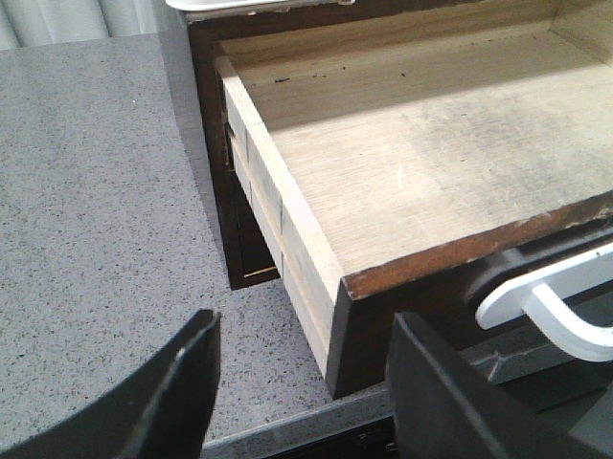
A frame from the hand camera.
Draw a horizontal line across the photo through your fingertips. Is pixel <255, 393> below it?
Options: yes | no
yes
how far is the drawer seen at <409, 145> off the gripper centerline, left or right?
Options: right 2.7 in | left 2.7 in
right 2.7 in
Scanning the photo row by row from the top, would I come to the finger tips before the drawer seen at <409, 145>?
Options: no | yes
no
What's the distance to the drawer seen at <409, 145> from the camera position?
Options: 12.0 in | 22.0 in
12.0 in
